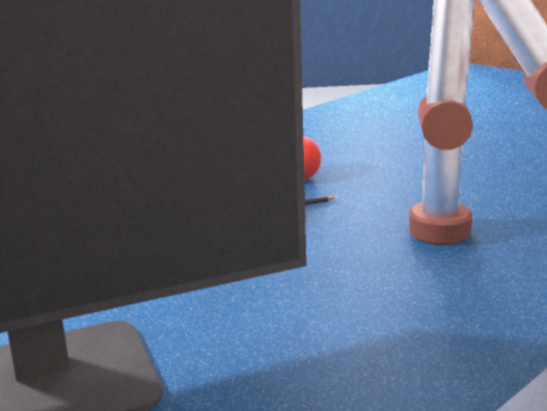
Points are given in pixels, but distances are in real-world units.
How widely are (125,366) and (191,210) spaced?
18.0cm

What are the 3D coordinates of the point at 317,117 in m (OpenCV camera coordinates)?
(0.094, -0.189, 1.677)

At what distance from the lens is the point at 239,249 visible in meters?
0.832

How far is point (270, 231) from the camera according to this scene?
2.754 feet

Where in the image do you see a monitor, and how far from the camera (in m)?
(53, 158), 0.721 m

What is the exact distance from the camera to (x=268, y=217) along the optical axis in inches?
32.77

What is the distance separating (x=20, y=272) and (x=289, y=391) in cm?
29.0

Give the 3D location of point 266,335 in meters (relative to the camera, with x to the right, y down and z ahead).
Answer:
(-0.008, 0.146, 0.882)

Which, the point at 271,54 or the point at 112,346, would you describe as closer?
the point at 271,54

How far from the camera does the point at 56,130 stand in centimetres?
71.3

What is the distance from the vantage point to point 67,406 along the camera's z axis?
2.483 ft

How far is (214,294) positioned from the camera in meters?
0.974

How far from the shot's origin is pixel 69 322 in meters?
0.922

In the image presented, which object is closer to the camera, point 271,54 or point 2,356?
point 271,54

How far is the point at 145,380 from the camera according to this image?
31.21 inches

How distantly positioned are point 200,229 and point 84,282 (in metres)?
0.129

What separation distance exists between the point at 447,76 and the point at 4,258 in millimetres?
593
